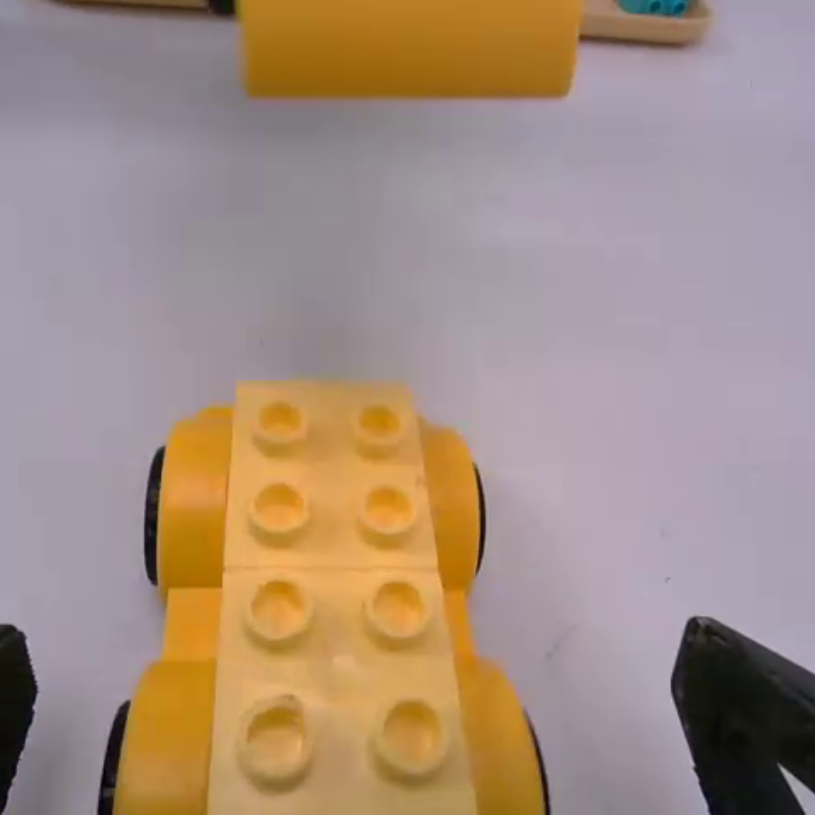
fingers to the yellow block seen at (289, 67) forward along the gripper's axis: 0.9in
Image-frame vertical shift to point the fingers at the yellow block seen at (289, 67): up
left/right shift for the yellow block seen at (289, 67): left by 0.3in
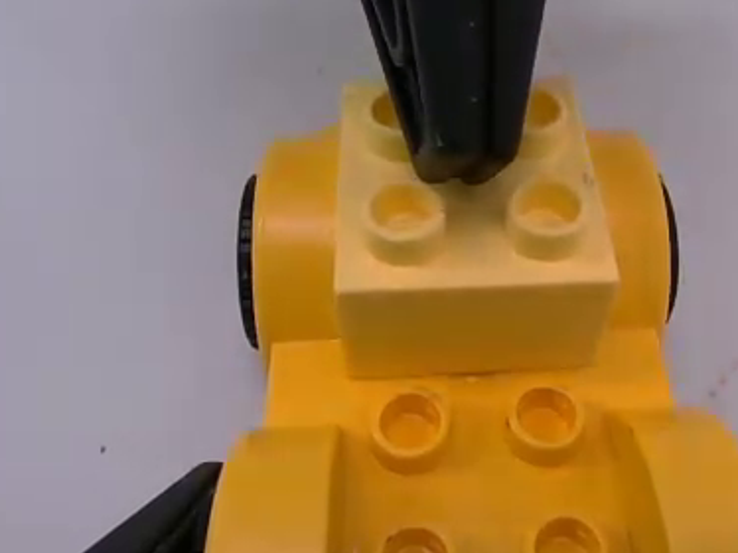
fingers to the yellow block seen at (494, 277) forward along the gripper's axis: 0.2in
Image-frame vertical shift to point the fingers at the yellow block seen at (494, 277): up
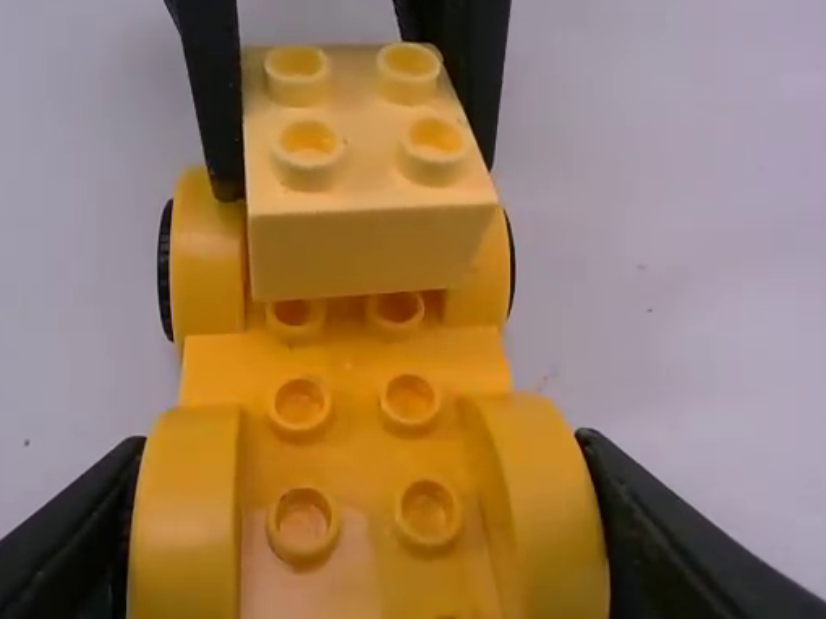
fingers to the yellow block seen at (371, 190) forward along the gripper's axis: 0.3in
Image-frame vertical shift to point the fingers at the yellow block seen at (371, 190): up
